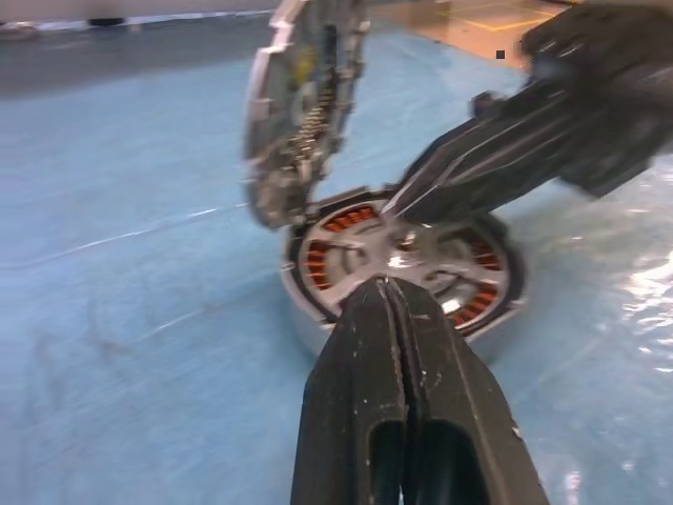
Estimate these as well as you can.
When the surface at (284, 64) and the spoked rotor at (463, 269) are compared by distance to the camera, the closer is the surface at (284, 64).
The estimated depth of the surface at (176, 241) from the camera is 21.4 cm.
The depth of the surface at (219, 285) is 19.1 cm.
